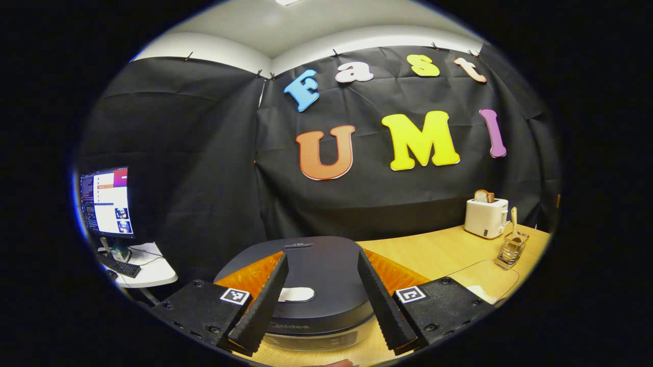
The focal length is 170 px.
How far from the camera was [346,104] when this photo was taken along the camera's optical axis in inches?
28.37

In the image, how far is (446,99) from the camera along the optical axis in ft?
1.64

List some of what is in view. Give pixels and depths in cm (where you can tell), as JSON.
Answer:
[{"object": "wooden spoon", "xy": [513, 221]}, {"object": "wooden table", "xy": [434, 253], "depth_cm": 40.1}, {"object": "rice cooker", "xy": [317, 275]}, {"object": "white toaster", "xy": [486, 216]}, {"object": "clear container", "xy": [484, 280]}, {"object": "wire chopstick holder", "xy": [512, 250]}]

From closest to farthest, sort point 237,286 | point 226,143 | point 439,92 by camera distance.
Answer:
point 237,286
point 439,92
point 226,143

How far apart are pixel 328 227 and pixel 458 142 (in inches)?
29.58

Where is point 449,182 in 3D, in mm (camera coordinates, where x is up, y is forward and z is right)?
(10, 542, 524)

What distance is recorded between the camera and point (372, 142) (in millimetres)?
667

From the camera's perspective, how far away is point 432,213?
584 mm

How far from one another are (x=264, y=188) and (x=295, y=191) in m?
0.19

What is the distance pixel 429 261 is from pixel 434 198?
322 mm

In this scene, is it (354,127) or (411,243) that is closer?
(411,243)

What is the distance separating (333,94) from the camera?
0.74 metres

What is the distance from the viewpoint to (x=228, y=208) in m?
0.70

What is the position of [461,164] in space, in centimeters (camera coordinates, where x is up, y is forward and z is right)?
(9.9, 50.6, 58.2)

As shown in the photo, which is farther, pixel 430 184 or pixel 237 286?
pixel 430 184

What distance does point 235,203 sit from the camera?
733 mm

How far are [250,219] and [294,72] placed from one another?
1.10 m

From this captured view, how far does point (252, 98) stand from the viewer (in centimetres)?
84.2
